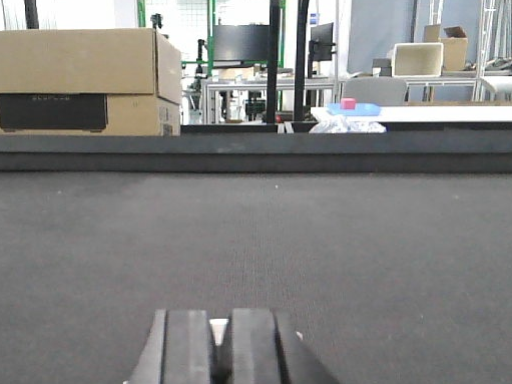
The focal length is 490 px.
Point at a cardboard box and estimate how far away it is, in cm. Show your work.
Position in the image: (96, 82)
Endpoints: (61, 30), (61, 133)
Size in the image = 133 - 30 = 103 px
Physical size ~ 20.6 cm
Depth = focal length * physical size / size in the image = 490 * 20.6 / 103 = 98.0 cm
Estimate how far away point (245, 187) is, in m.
0.902
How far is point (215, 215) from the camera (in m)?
0.761
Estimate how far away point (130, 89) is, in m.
1.012
